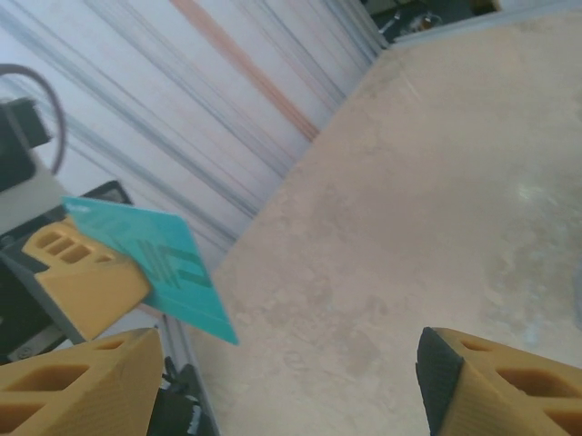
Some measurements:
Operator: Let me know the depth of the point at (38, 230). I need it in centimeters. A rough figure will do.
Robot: 18 centimeters, roughly.
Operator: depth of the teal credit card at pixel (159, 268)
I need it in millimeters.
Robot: The depth is 130 millimeters.
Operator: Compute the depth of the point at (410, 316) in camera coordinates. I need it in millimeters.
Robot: Looks like 365 millimeters.
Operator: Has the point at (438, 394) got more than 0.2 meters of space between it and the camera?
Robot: Nope.
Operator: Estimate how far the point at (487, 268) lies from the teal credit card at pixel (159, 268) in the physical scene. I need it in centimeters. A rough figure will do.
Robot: That's roughly 31 centimeters.
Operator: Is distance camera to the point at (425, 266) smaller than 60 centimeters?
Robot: Yep.
